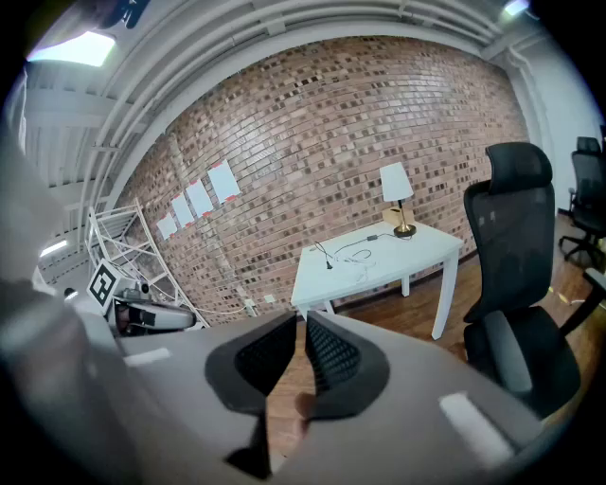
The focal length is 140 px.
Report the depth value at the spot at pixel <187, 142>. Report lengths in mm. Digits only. 901
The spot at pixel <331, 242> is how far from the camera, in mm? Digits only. 1007
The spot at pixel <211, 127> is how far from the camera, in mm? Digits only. 858
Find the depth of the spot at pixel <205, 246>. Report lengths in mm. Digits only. 1215
